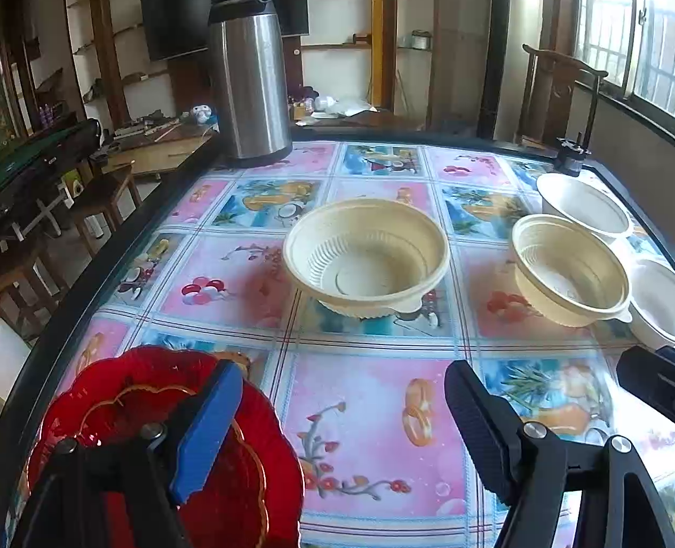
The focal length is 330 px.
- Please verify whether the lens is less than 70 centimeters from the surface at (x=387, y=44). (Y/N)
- N
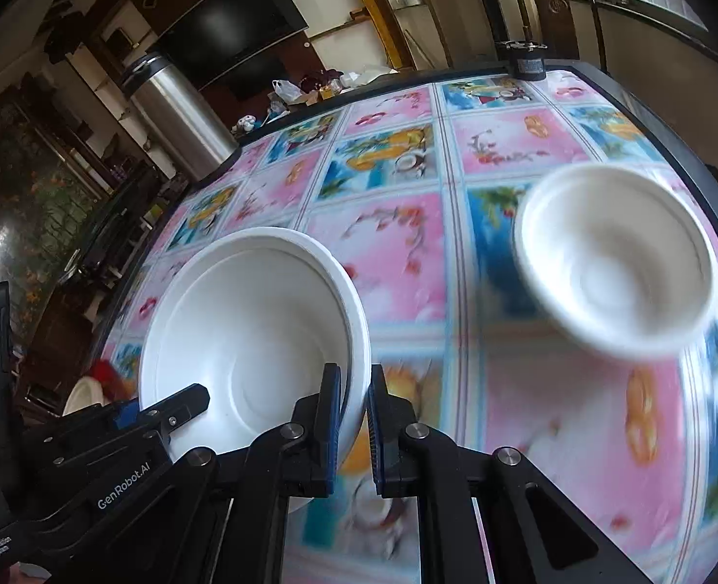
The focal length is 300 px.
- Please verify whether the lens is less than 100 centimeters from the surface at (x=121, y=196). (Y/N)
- N
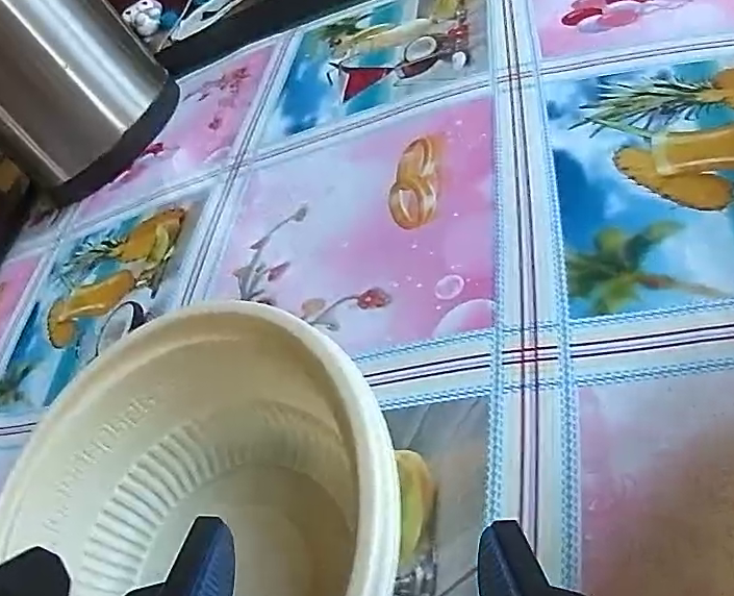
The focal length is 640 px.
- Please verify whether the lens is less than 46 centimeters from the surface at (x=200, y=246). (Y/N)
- Y
